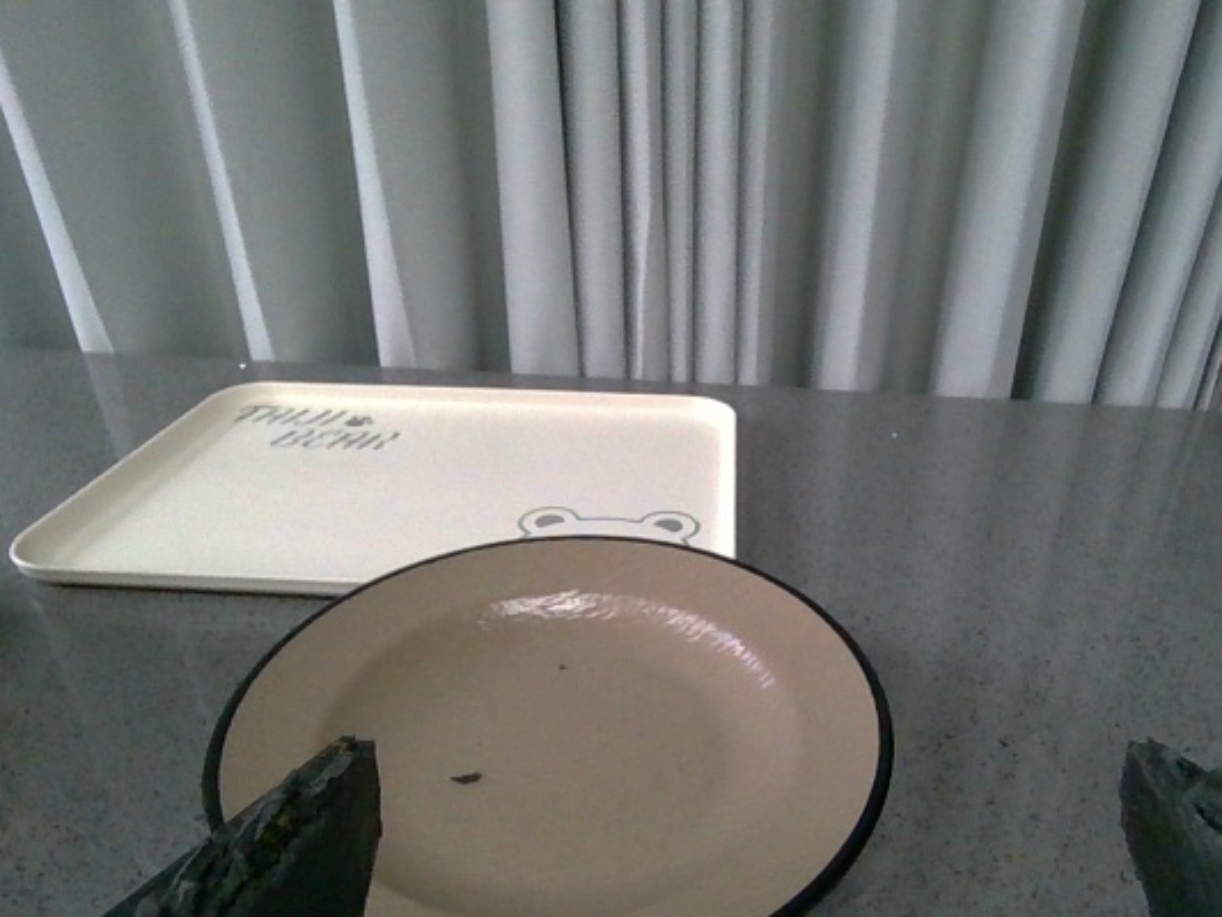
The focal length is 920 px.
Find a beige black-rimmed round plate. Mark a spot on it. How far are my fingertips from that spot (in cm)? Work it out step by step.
Where the fingertips would meet: at (727, 766), depth ≈ 10.0 cm
Beige black-rimmed round plate: at (633, 739), depth ≈ 34.3 cm
Forward = object depth − fingertip depth = 34.3 − 10.0 = 24.3 cm
Right of the fingertips ≈ -1.6 cm
Down from the fingertips ≈ 4.4 cm
Straight-line distance = √(forward² + right² + down²) = √(24.3² + (-1.6)² + 4.4²) = 24.7 cm
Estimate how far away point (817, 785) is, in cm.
29.2
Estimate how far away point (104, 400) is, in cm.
68.7
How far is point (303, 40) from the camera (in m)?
0.65
